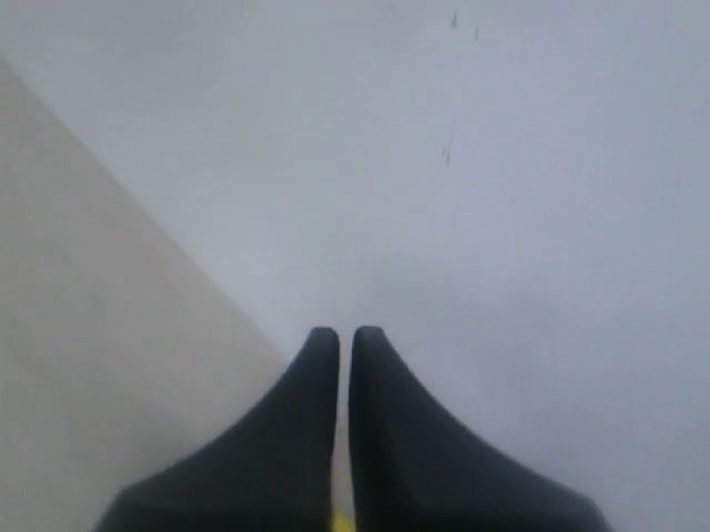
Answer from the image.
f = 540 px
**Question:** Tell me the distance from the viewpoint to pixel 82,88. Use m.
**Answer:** The camera is 0.612m from pixel 82,88.

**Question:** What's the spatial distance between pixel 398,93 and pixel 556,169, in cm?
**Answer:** The distance is about 16.0cm.

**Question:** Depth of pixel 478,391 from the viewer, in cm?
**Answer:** Pixel 478,391 sits about 57.5cm away.

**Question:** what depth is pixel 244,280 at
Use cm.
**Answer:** Roughly 67.4cm.

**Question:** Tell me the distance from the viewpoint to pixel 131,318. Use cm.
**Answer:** Estimated at 51.1cm.

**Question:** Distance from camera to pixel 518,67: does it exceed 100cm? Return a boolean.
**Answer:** false

